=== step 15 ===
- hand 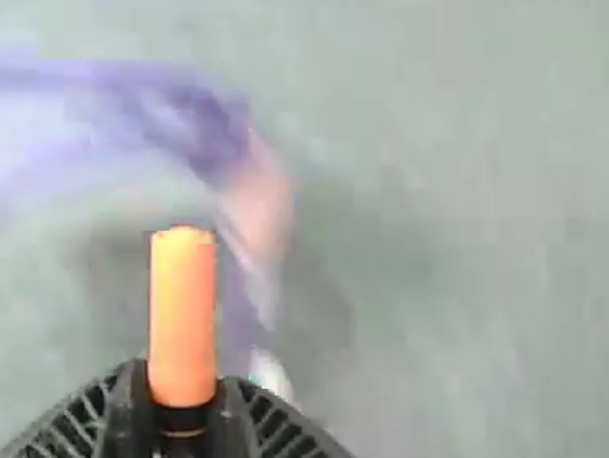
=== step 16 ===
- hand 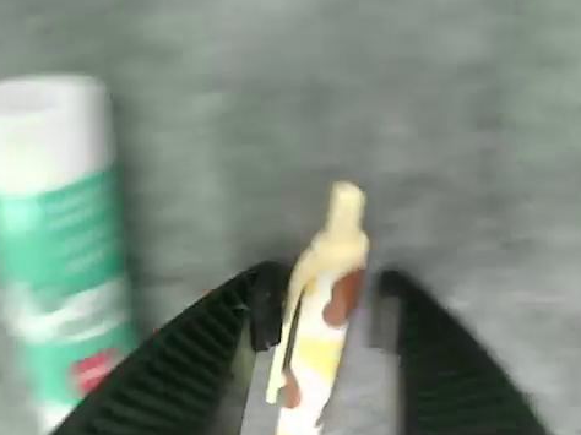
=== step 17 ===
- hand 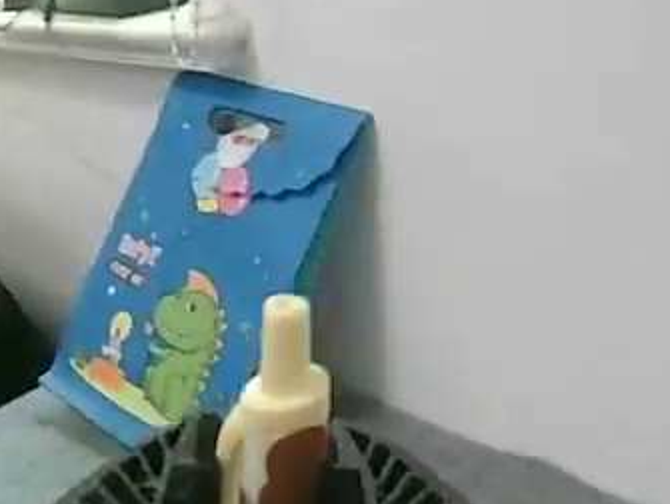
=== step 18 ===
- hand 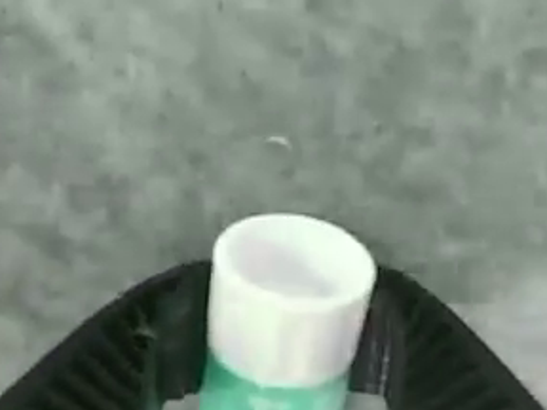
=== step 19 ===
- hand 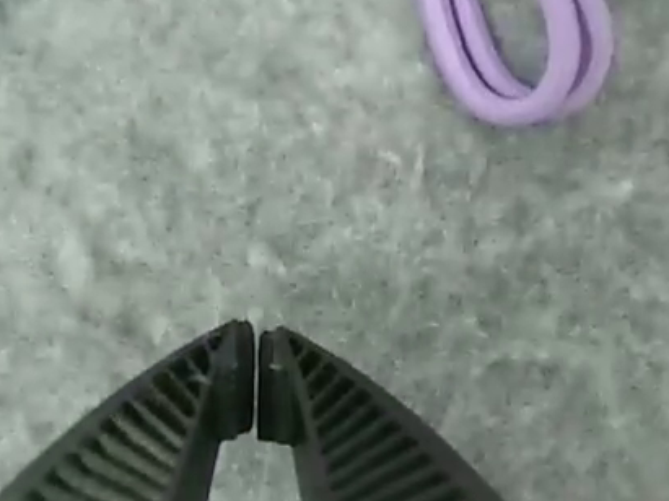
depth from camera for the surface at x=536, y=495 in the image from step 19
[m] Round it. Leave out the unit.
0.13
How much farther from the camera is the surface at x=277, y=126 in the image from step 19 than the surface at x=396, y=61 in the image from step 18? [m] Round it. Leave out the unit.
0.03
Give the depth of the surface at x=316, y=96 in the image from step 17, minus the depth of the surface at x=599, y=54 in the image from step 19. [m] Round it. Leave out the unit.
0.48
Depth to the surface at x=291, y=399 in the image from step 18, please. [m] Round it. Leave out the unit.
0.11
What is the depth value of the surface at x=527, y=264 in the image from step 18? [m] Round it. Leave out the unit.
0.12
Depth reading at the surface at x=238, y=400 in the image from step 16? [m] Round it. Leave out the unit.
0.10
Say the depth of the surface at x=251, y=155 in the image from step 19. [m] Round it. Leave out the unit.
0.14
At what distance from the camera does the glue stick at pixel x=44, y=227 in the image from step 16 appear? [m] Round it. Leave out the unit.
0.09
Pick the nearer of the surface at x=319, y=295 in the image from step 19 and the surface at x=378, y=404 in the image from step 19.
surface at x=378, y=404 in the image from step 19
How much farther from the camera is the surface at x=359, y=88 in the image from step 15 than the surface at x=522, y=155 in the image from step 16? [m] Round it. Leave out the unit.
0.34
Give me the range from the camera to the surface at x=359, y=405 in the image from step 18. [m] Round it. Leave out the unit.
0.13
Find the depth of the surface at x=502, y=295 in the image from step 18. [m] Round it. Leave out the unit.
0.12
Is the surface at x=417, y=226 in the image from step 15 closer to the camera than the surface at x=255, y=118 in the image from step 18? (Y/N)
N
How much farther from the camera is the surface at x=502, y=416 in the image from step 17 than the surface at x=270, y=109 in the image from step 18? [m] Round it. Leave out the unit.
0.48
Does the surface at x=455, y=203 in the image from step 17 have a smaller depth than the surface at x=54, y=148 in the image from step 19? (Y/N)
N
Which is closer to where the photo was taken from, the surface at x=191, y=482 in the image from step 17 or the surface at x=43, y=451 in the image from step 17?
surface at x=191, y=482 in the image from step 17
